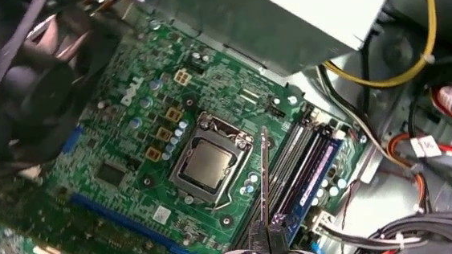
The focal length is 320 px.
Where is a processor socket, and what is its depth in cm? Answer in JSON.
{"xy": [217, 152], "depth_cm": 26.7}
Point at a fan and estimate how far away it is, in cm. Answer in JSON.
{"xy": [52, 51], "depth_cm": 15.8}
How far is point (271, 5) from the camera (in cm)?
13.6
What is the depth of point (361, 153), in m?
0.287
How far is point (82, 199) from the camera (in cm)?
25.6
